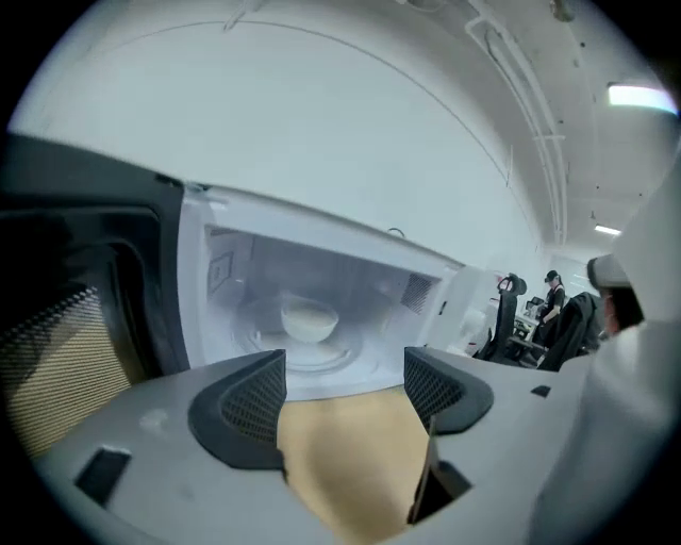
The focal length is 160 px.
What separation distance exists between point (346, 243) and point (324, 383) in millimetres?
186

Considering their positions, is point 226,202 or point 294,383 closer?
point 226,202

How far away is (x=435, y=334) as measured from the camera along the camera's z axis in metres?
0.222

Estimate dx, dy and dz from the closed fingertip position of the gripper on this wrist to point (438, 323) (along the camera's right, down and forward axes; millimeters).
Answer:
(139, 26, 108)

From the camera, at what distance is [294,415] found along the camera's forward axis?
0.159m

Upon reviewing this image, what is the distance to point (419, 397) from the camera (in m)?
0.068

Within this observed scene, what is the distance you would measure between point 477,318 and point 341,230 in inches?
9.52

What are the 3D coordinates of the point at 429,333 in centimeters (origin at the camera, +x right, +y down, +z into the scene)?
(13.1, 9.6, 21.8)

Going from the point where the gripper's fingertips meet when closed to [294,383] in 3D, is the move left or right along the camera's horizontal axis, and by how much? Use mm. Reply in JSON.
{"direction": "left", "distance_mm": 71}

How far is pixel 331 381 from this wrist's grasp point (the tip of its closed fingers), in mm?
133

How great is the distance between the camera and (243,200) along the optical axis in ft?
0.331

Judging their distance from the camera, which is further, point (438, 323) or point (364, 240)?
point (438, 323)

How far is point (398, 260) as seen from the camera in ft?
0.533

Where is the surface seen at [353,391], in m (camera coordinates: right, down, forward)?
(0.016, 0.178, 0.205)

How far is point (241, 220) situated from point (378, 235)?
117mm

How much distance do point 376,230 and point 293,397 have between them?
227 millimetres

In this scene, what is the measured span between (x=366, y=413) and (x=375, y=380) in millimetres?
51

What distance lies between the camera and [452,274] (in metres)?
0.200

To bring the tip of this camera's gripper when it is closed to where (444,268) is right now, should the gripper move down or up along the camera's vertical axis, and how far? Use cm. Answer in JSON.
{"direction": "up", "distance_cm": 5.6}

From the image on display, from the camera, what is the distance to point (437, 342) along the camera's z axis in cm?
21.9

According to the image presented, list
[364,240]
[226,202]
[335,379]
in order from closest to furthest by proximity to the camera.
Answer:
[226,202] → [364,240] → [335,379]

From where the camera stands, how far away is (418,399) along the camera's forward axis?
0.225 ft

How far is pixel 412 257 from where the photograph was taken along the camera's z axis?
167mm

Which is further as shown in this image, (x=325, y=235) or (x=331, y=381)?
(x=331, y=381)

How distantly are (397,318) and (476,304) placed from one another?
5.10 inches

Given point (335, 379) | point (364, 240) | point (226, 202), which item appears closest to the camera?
point (226, 202)

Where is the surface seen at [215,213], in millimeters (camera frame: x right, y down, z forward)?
(-92, -41, 94)
